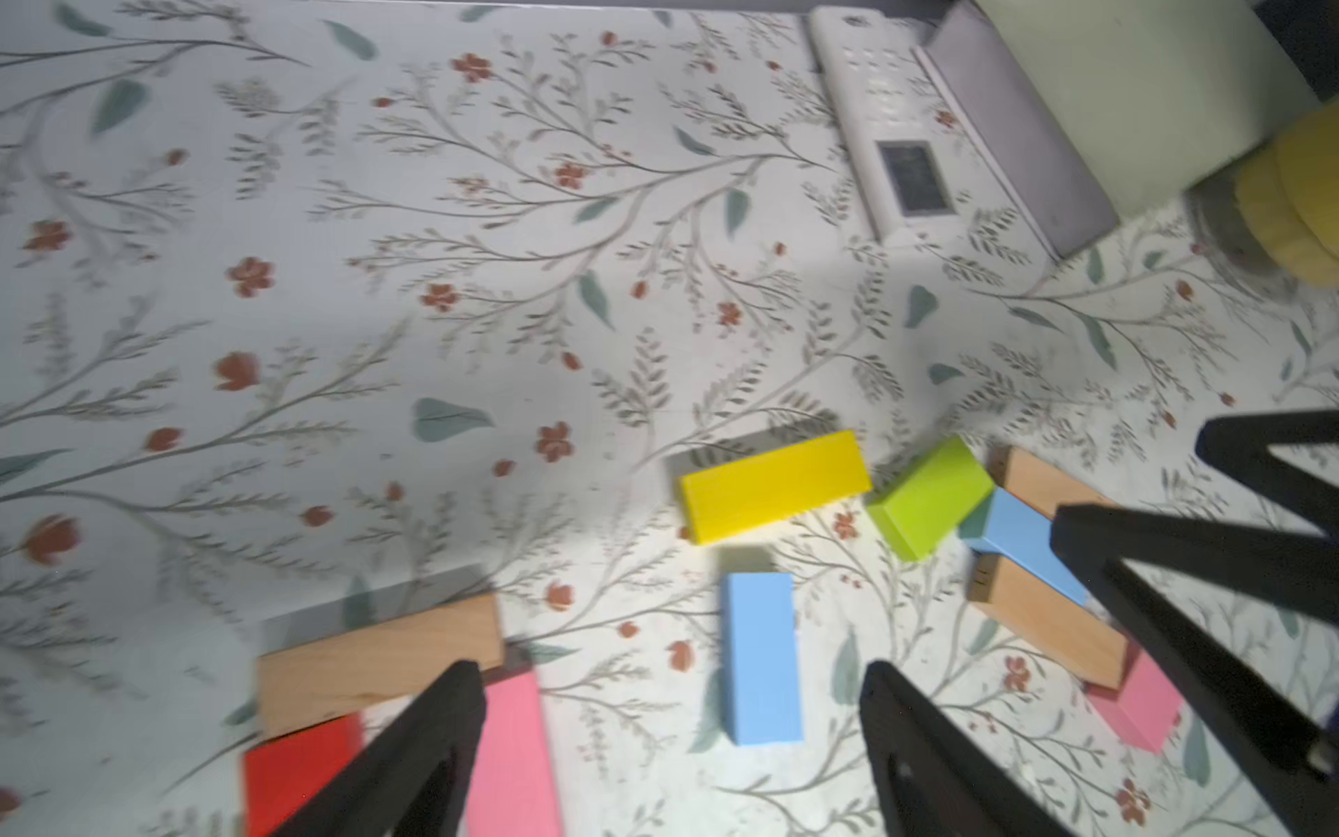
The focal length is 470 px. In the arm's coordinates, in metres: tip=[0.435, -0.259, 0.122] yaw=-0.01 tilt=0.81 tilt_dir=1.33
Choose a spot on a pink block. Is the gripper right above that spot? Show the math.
Pink block: pixel (515, 753)
Going straight down, the gripper lands at: (609, 631)
Offset right in the picture ≈ -0.034 m
Offset up in the picture ≈ -0.034 m
Picture right, in the arm's axes = (cos(yaw), sin(yaw)) = (cos(-0.01), sin(-0.01)) = (1.000, -0.010)
Picture up, in the arm's axes = (-sin(yaw), cos(yaw)) = (0.010, 1.000)
Move = offset right * picture right + offset up * picture up = -0.034 * (1.000, -0.010) + (-0.034) * (0.010, 1.000) = (-0.034, -0.034) m
Goal = tip + move = (0.435, -0.259) + (-0.034, -0.034) = (0.401, -0.293) m
Length of the move = sqrt((-0.034)^2 + (-0.034)^2) = 0.048 m
Lined up (within 0.02 m)? 0.048 >= 0.02, so no
